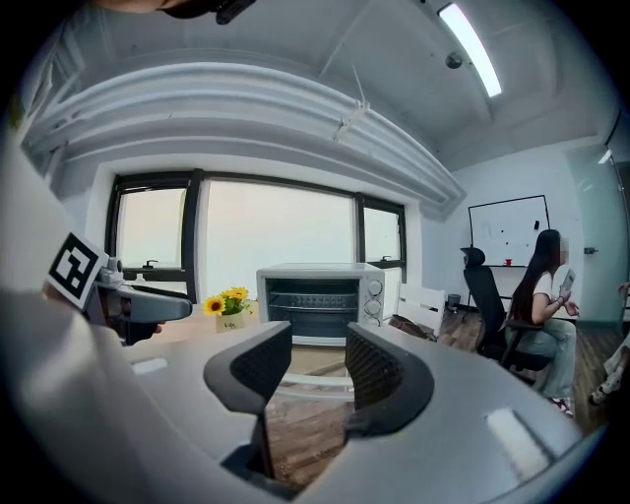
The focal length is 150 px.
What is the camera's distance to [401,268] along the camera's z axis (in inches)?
81.09

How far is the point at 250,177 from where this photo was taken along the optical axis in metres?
1.220

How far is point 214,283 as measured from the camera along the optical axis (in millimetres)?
1116

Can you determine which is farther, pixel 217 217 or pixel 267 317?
pixel 217 217

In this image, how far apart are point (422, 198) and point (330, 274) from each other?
231.7cm

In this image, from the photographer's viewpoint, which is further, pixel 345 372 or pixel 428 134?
pixel 428 134

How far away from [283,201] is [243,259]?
0.670 meters

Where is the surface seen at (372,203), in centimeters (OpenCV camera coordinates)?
(71.9, -59.7, 181.2)

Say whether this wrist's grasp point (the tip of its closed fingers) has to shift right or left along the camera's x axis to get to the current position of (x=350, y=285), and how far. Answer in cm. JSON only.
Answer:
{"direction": "right", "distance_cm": 11.9}

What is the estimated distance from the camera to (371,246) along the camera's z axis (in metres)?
1.818

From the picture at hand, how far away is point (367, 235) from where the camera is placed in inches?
70.60

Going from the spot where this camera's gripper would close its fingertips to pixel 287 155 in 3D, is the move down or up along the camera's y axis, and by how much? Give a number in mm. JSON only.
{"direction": "up", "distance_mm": 821}

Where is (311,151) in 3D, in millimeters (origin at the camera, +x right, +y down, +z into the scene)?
(-51, -859, 1156)

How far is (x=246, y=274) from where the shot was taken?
123.4 cm

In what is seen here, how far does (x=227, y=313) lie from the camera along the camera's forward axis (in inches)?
20.29

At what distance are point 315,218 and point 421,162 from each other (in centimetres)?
133.3

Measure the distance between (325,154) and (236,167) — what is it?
0.792 m

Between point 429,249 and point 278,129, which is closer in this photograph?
point 278,129

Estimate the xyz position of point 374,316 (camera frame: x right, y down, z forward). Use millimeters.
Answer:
(183, 216, 432)

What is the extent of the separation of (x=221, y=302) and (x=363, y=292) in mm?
513

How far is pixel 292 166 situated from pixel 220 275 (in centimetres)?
111.5

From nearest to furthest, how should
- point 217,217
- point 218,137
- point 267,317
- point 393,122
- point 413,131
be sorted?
1. point 267,317
2. point 218,137
3. point 217,217
4. point 393,122
5. point 413,131

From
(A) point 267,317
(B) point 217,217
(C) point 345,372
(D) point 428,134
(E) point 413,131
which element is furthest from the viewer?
(D) point 428,134

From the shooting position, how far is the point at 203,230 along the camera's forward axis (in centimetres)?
108.6

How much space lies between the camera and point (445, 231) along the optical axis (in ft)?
6.999

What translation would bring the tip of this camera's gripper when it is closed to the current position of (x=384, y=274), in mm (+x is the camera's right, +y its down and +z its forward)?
(215, 25, 326)

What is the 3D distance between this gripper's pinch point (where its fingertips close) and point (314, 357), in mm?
404
